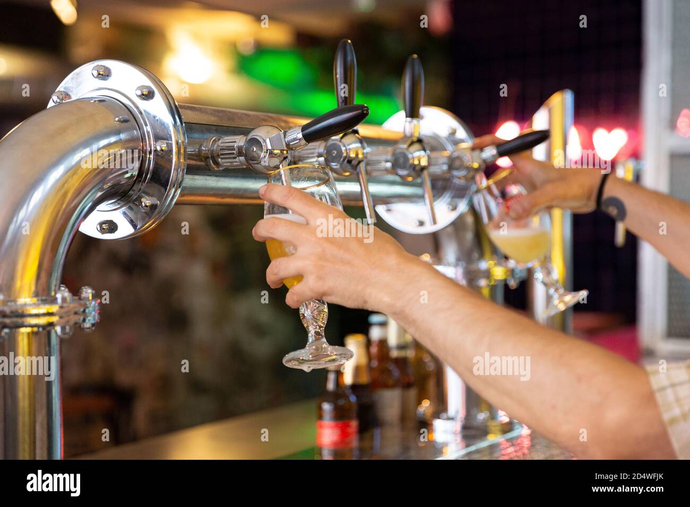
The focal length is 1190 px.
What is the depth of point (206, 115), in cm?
129.2
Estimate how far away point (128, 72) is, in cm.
121.3
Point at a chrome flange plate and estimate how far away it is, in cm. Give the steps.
Location: (153, 141)
Edges: (121, 61), (147, 229)
Apparent span = √((147 − 121)² + (229 − 61)²) = 170 px
Real span ≈ 17.5 cm
Depth = focal length × real span / apparent span = 1190 × 17.5 / 170 = 122.5 cm
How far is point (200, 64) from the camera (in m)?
2.42
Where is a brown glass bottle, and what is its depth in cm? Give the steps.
Location: (384, 374)
Edges: (374, 314), (391, 424)
Apparent span = √((391 − 374)² + (424 − 314)²) = 111 px
Real span ≈ 17.9 cm
Depth = focal length × real span / apparent span = 1190 × 17.9 / 111 = 191.9 cm
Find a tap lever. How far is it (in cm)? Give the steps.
Location: (328, 125)
Edges: (286, 141), (368, 108)
Apparent span = √((368 − 286)² + (141 − 108)²) = 88 px
Real span ≈ 9.0 cm
Depth = focal length × real span / apparent span = 1190 × 9.0 / 88 = 121.7 cm
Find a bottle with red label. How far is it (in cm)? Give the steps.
Location: (337, 420)
Edges: (336, 369), (337, 459)
Apparent span = √((337 − 336)² + (459 − 369)²) = 90 px
Real span ≈ 13.2 cm
Depth = focal length × real span / apparent span = 1190 × 13.2 / 90 = 174.5 cm
